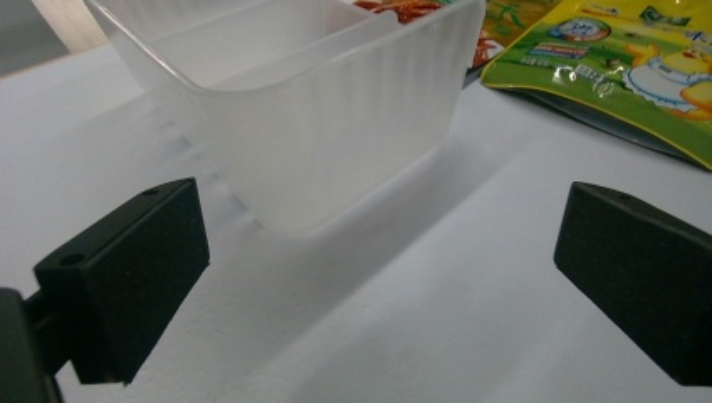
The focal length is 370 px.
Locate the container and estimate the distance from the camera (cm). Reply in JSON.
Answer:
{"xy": [319, 108], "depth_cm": 13.0}

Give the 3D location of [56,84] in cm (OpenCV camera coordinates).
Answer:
(-25.8, -10.1, 31.1)

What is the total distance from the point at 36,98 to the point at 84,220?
6.80 inches

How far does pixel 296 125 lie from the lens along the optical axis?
129 millimetres

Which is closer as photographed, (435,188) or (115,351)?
(115,351)

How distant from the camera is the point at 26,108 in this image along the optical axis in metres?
0.288

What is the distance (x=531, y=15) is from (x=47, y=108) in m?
0.411

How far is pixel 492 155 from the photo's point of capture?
22.0cm

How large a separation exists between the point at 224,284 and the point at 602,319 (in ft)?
0.544

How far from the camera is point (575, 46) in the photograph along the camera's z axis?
25.2 centimetres

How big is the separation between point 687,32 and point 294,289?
1.044ft

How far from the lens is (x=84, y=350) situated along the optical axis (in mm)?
61

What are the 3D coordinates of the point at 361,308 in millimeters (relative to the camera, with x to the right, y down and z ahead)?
(2, 47, 160)

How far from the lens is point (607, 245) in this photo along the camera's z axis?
8.0 centimetres

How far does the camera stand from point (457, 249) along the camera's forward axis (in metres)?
0.177

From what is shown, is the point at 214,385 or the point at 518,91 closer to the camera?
the point at 214,385

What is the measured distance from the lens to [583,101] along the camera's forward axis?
22.4cm
